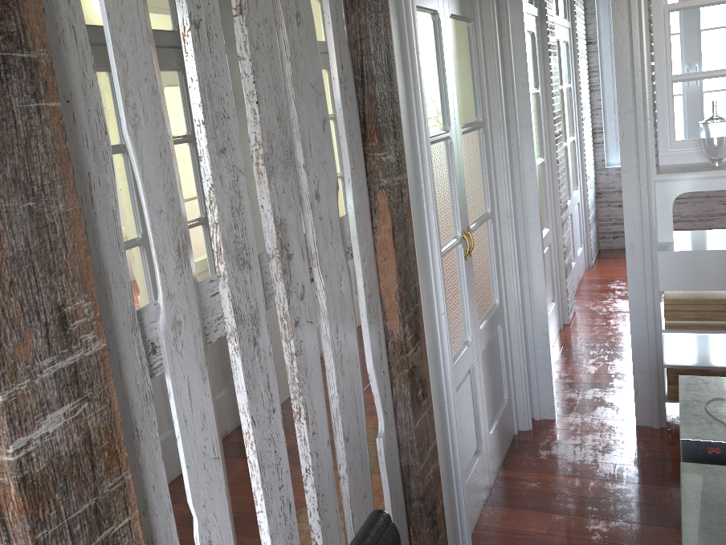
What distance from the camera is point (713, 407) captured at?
2.01 metres

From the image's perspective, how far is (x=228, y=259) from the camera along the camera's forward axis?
1340mm

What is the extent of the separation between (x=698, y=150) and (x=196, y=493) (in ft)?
9.85

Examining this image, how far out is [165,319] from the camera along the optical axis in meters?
1.17

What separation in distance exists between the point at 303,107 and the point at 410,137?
1.97ft

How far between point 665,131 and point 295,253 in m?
2.52

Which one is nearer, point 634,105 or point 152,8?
point 634,105

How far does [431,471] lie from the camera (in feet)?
7.41

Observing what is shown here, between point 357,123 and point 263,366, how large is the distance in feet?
2.51

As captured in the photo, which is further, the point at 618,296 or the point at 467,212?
the point at 618,296

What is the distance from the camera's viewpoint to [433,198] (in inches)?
89.0

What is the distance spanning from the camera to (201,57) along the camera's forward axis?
1.27 meters

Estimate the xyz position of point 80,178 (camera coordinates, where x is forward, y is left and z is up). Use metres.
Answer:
(1.00, 0.40, 0.13)

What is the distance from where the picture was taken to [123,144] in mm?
3210

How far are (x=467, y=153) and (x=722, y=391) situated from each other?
52.7 inches

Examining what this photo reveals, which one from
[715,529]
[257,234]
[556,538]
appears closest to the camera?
[715,529]

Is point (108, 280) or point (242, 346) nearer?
point (108, 280)

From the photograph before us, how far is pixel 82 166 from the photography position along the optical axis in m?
1.00

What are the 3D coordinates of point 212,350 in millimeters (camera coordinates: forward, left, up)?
(3836, 809, -419)

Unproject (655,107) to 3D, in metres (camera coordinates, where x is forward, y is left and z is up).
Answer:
(3.32, -1.37, 0.77)

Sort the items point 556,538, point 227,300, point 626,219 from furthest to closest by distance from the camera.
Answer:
point 626,219 > point 556,538 > point 227,300

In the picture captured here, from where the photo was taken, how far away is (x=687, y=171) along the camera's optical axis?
3.15 metres

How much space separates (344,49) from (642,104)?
1.81 m
